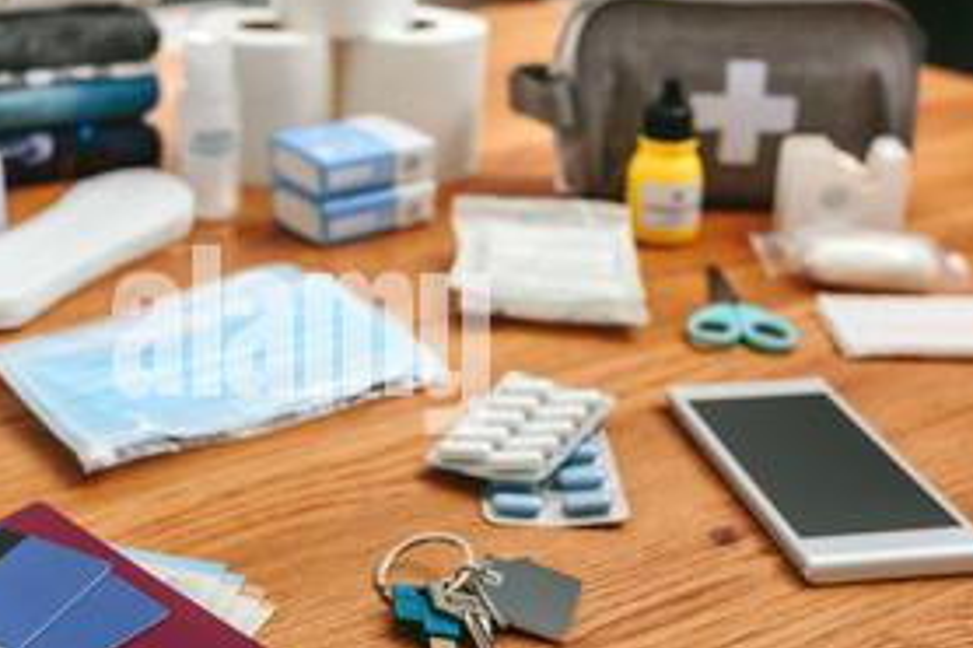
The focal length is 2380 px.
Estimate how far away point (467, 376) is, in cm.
105.9
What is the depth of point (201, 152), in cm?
122.5
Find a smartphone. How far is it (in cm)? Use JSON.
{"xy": [827, 485], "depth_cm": 96.7}
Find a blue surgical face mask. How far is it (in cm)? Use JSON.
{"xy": [215, 366], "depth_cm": 104.8}
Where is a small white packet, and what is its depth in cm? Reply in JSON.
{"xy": [929, 327], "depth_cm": 111.6}
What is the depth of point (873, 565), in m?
0.923
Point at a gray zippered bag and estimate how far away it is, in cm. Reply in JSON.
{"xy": [726, 75], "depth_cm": 123.0}
